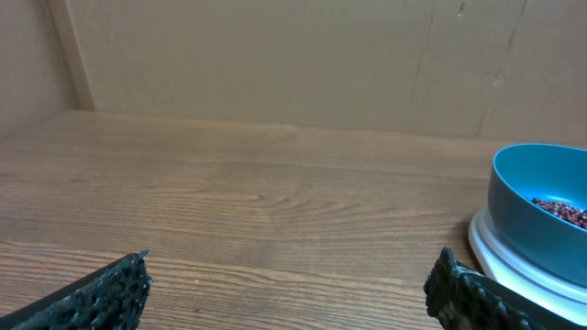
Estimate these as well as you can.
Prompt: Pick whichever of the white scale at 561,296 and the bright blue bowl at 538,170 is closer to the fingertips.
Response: The white scale

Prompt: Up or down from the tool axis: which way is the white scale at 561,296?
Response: Down

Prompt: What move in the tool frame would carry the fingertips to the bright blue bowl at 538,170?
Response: Right by 27.9 cm, down by 8.0 cm and forward by 23.0 cm

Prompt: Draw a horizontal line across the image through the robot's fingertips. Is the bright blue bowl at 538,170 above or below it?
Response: Above

